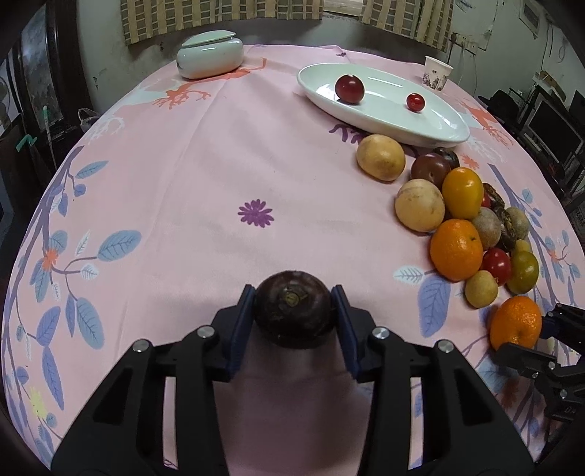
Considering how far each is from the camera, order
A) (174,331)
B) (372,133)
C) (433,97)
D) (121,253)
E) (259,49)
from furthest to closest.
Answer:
(259,49), (433,97), (372,133), (121,253), (174,331)

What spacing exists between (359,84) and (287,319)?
0.288 metres

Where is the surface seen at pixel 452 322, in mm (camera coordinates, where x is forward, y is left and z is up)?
(117, -110, -62)

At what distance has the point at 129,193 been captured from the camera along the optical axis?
0.161 meters

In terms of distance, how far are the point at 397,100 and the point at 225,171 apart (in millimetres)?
308

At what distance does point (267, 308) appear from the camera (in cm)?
10.3

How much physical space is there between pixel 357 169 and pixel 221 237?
0.132 metres

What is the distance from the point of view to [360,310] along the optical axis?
95mm

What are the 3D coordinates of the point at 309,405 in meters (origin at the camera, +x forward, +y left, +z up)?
(0.092, -0.009, -0.090)

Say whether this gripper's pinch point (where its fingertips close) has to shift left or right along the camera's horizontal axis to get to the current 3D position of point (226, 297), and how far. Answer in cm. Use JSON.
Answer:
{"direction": "left", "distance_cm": 3.9}

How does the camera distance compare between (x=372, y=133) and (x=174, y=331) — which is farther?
(x=372, y=133)

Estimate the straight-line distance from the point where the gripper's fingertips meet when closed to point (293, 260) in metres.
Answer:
0.020

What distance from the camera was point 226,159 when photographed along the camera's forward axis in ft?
0.625

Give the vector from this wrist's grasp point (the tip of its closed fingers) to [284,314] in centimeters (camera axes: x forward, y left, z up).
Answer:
(-3.1, 0.3, -0.3)

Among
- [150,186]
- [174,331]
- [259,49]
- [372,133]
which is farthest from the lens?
[259,49]

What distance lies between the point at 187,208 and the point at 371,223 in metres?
0.140

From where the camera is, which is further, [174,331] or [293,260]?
[293,260]

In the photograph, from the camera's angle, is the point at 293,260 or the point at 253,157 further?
the point at 253,157

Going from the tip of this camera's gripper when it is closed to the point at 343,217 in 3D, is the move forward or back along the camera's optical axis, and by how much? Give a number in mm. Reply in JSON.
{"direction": "forward", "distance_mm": 32}

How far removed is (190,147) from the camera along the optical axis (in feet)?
0.651

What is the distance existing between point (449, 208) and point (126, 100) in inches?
19.33

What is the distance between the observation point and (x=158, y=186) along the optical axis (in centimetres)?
16.8

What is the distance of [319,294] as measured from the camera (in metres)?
0.106

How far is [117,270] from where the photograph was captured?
0.124 metres

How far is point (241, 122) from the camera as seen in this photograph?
8.91 inches

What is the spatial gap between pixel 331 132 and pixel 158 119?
222 mm

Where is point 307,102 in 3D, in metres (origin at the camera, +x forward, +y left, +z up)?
(0.255, -0.019, 0.167)
